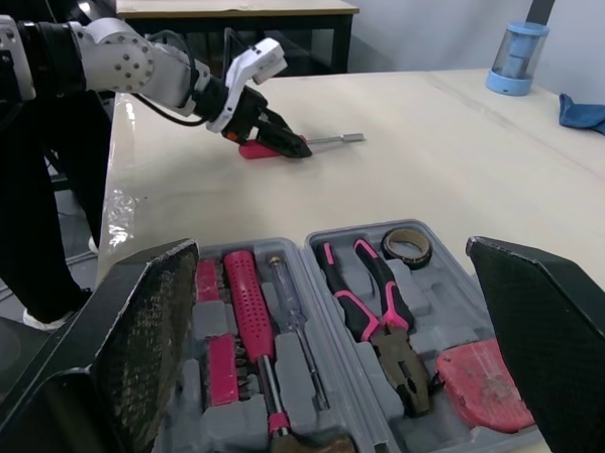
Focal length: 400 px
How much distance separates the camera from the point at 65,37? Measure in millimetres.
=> 320 mm, roughly.
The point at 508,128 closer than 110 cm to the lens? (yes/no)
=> Yes.
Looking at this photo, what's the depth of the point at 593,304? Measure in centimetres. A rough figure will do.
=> Looks like 6 cm.
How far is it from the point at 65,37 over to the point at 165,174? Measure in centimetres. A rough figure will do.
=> Best guess: 16 cm.
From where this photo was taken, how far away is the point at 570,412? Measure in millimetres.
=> Approximately 67 mm.
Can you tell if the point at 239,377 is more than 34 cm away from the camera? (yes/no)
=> No.
